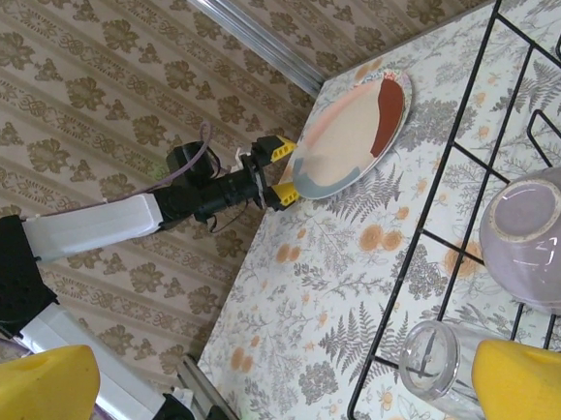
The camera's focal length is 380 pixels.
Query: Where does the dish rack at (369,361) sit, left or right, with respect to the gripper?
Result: Right
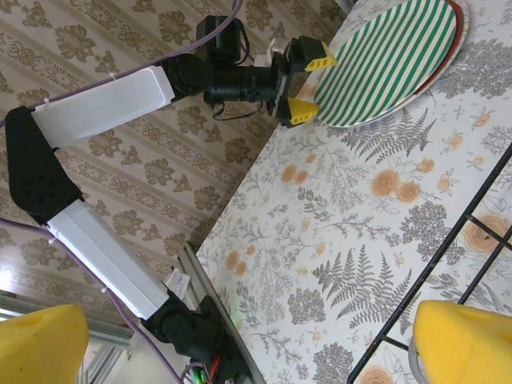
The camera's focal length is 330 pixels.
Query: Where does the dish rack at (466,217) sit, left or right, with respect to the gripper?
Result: Right
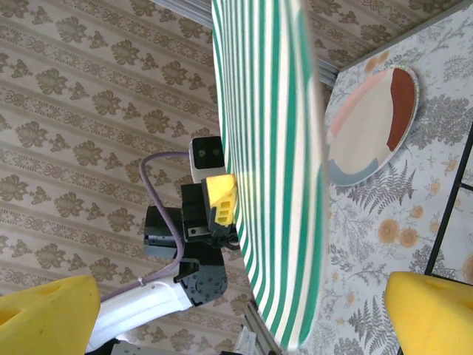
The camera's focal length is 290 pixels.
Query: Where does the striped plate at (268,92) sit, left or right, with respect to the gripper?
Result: Right
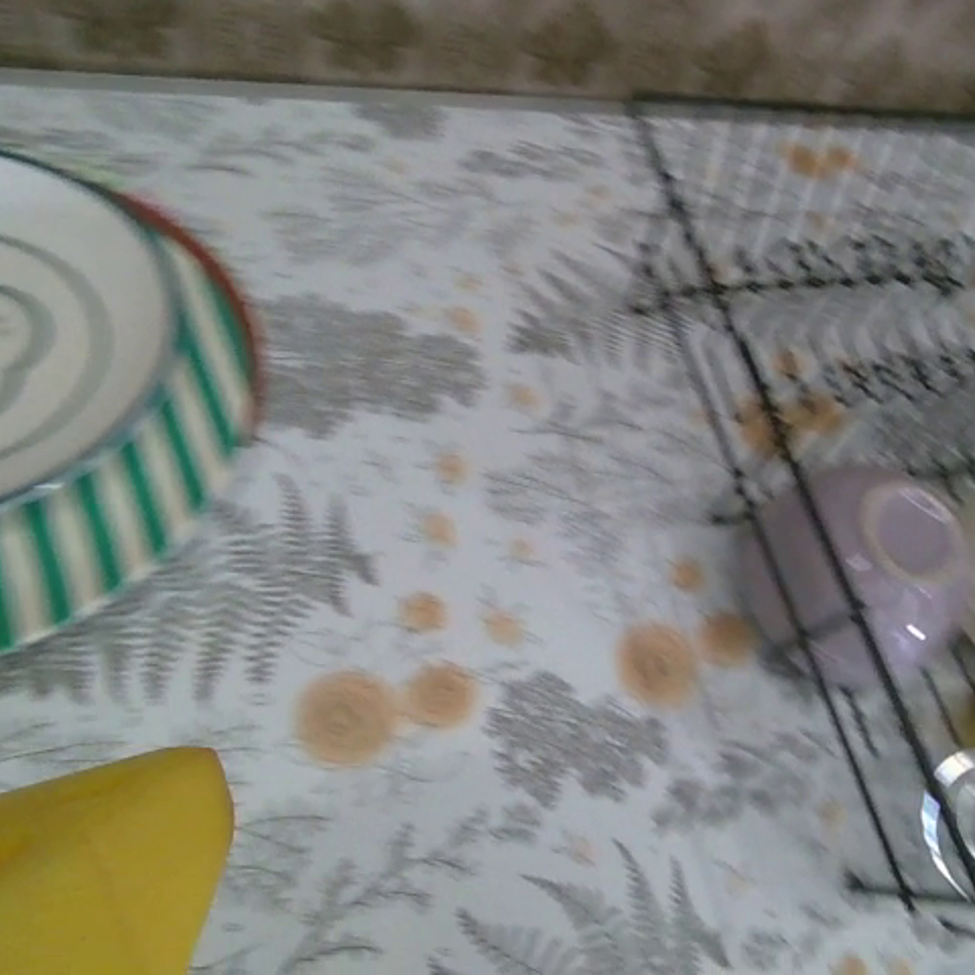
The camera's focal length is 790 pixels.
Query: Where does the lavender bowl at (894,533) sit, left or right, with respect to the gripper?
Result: Right
